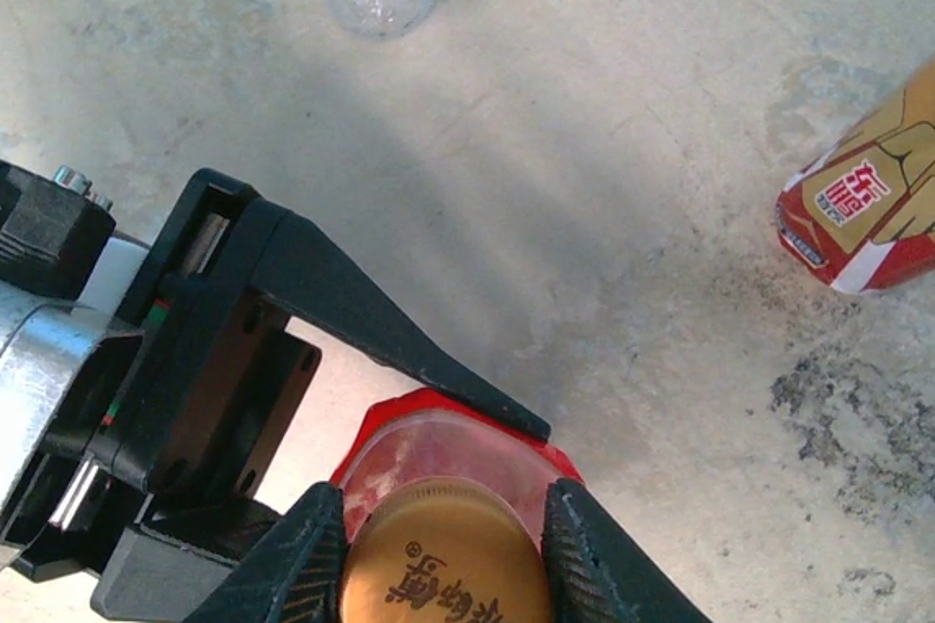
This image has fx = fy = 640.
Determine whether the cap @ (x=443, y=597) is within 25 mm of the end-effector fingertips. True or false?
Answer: True
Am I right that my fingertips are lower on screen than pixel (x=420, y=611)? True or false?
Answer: False
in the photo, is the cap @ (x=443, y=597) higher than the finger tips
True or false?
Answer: False
